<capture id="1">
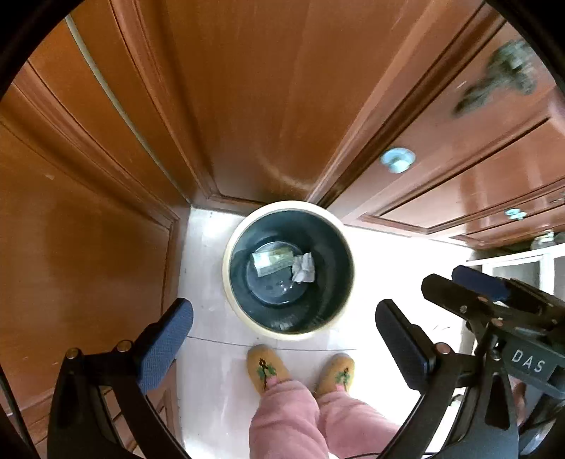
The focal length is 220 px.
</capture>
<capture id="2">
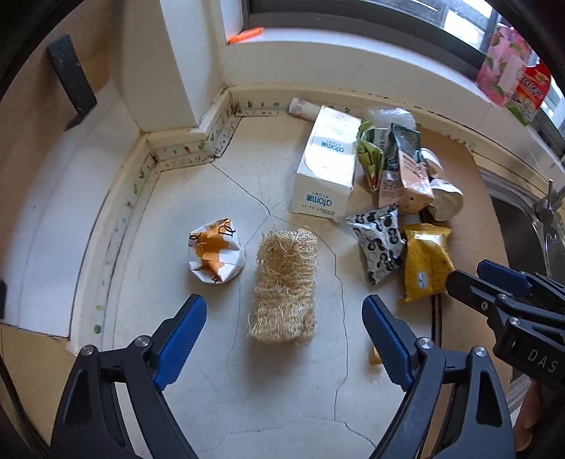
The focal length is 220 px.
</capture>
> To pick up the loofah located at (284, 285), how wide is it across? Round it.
4 cm
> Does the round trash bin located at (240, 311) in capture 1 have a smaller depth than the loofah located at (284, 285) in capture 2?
no
